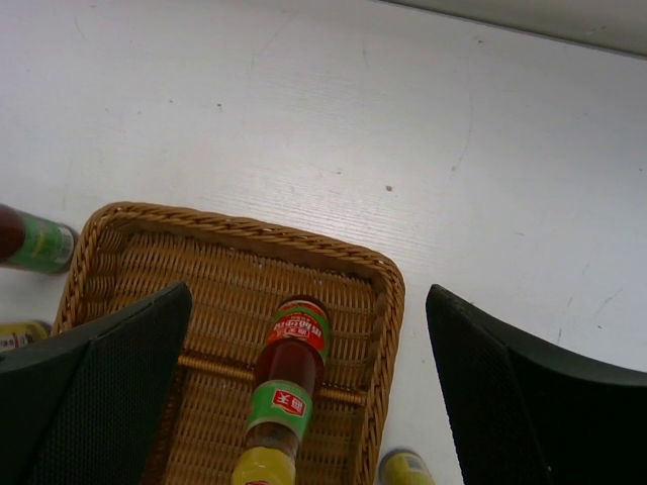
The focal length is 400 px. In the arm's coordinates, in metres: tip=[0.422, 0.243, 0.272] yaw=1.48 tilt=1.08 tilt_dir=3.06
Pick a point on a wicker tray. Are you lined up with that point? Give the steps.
Wicker tray: at (239, 265)
Going straight down, the gripper lands at: (320, 310)
Error right in the image ≈ -0.085 m
Error up in the image ≈ 0.047 m
Image right, in the arm's axes = (cos(yaw), sin(yaw)) = (cos(1.48), sin(1.48)) = (0.091, 0.996)
Image up, in the arm's axes = (-sin(yaw), cos(yaw)) = (-0.996, 0.091)
Move = error right × image right + error up × image up = -0.085 × (0.091, 0.996) + 0.047 × (-0.996, 0.091) = (-0.055, -0.080) m
Goal = tip + move = (0.422, 0.243) + (-0.055, -0.080) = (0.367, 0.163) m
Length of the move = √((-0.055)² + (-0.080)²) = 0.097 m
Lined up (within 0.02 m)? 0.097 ≥ 0.02, so no
